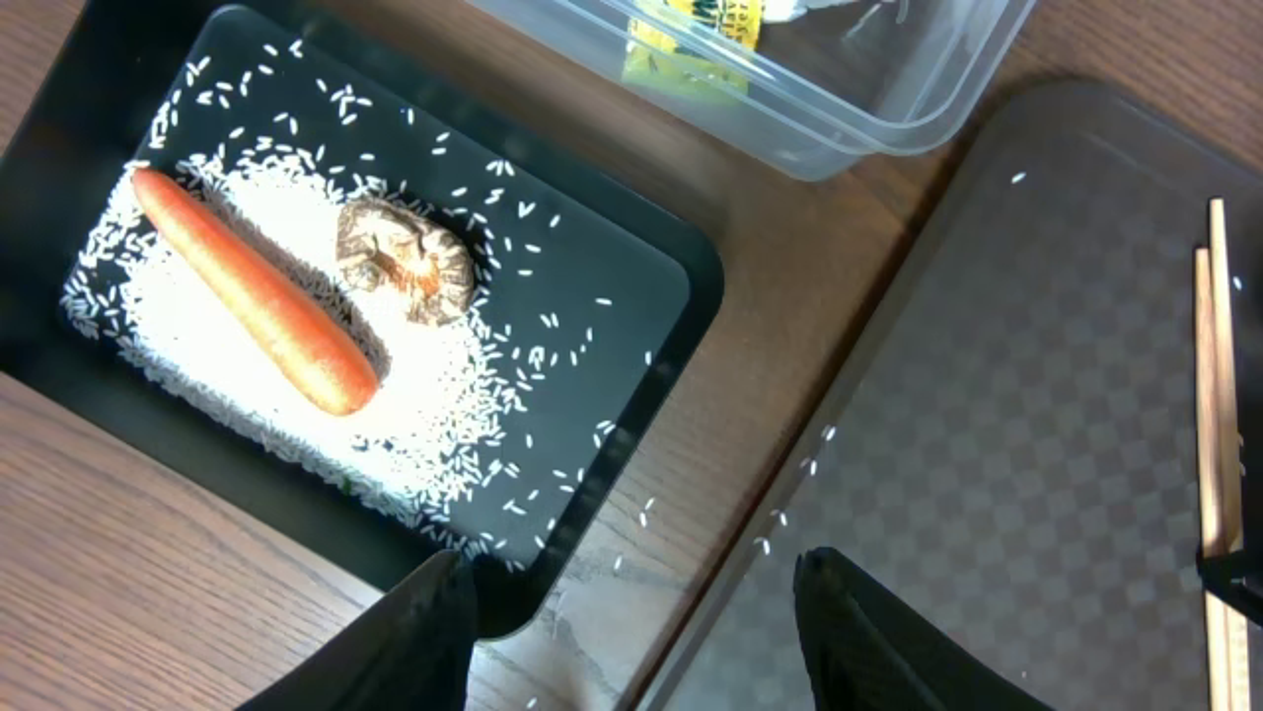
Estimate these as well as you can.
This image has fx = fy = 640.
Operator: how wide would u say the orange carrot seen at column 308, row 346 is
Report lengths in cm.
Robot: approx. 2.4 cm
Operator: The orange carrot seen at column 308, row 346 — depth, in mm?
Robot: approx. 261 mm
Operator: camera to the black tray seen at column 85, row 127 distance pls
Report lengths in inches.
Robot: approx. 10.6 in
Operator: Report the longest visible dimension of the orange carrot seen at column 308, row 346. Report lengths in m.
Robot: approx. 0.139 m
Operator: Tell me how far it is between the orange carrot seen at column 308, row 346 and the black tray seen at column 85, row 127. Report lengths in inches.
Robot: approx. 5.4 in
